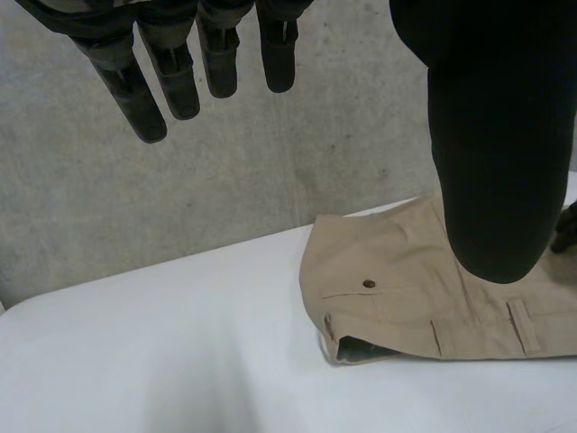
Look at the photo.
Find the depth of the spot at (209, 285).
594mm.
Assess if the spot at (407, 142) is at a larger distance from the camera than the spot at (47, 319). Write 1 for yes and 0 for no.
1
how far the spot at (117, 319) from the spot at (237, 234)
276mm.
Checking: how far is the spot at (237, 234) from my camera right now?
729mm.
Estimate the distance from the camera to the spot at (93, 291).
626mm.
